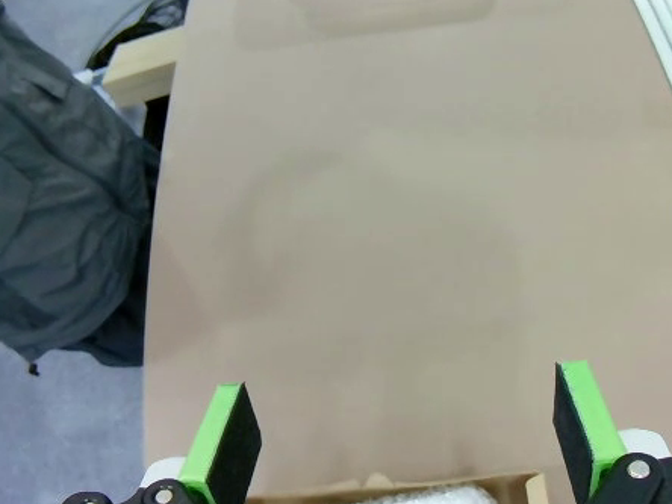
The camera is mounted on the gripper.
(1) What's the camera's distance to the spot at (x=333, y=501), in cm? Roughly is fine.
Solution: 46
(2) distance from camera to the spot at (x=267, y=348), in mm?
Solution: 522
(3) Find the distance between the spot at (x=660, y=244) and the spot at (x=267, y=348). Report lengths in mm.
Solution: 398
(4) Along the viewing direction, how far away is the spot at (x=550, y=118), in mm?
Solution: 542
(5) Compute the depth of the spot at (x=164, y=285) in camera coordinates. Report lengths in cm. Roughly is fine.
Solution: 57
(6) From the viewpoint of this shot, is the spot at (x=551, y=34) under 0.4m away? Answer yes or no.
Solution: no
